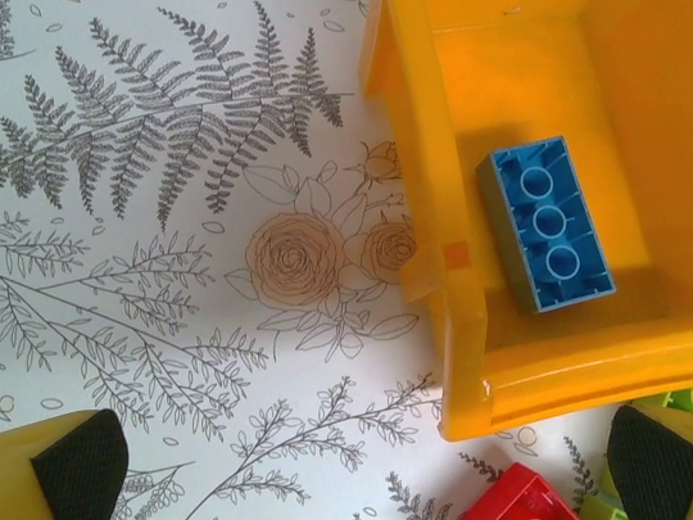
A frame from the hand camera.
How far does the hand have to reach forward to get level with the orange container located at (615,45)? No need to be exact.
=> Roughly 167 mm
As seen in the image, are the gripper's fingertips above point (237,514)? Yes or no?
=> Yes
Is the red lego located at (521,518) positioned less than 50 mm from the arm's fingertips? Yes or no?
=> No
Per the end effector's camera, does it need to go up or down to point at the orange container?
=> Up
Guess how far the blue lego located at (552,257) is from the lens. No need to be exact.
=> Roughly 192 mm
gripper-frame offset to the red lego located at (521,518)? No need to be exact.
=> 56 mm to the right, 88 mm down, 45 mm forward
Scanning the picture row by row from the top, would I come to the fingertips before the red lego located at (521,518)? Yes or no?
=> Yes
